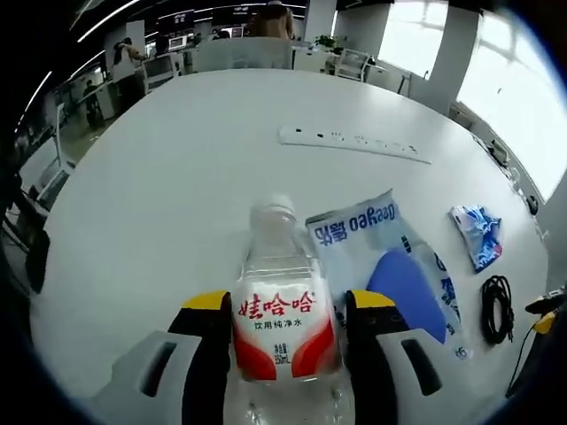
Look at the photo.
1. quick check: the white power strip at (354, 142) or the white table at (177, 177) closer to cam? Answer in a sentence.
Of the white power strip at (354, 142) and the white table at (177, 177), the lower depth value goes to the white table.
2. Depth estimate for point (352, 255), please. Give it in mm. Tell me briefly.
The z-distance from the camera to point (352, 255) is 140 millimeters.
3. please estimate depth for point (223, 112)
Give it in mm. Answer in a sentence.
In this image, the depth of point (223, 112) is roughly 292 millimeters.
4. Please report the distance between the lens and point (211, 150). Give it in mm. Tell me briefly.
The distance from the camera to point (211, 150) is 220 millimeters.
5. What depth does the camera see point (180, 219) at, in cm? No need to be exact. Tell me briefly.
Measured from the camera, point (180, 219) is 15 centimeters away.
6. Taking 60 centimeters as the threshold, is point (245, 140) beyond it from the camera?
No.
